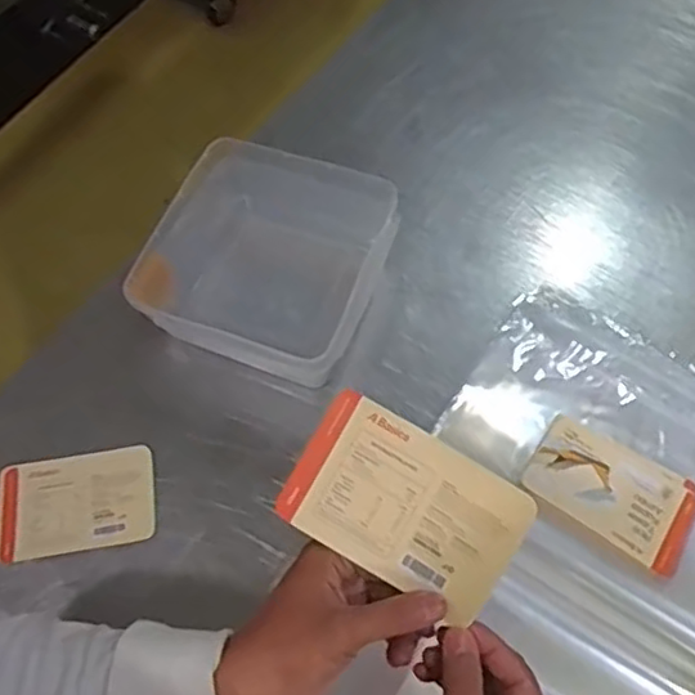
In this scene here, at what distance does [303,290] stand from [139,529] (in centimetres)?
25.8

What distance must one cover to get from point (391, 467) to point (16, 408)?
1.461 ft

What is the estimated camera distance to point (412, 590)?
1.406 ft

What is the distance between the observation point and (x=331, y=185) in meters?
0.71

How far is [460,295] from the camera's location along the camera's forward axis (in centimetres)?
75.5

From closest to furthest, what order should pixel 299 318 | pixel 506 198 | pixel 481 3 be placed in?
pixel 299 318 < pixel 506 198 < pixel 481 3

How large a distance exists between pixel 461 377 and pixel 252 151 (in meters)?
0.29

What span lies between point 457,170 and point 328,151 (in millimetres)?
144

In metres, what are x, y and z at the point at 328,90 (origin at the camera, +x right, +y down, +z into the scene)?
(-0.022, -0.307, 0.903)

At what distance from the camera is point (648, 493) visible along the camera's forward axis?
0.63 m

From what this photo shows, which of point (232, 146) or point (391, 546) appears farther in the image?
point (232, 146)

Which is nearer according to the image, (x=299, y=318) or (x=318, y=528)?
(x=318, y=528)

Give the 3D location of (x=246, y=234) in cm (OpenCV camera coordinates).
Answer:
(-9.9, -11.0, 74.0)

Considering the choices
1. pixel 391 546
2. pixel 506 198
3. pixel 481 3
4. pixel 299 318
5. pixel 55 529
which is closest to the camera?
pixel 391 546

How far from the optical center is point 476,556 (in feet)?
1.37

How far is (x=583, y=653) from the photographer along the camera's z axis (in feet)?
1.87

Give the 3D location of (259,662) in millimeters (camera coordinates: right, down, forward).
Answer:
(-46, 164, 399)

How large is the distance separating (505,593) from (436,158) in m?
0.48

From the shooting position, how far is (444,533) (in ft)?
1.40

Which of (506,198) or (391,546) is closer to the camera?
(391,546)

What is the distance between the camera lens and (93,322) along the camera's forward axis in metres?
0.72

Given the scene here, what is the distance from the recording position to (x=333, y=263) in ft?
2.35
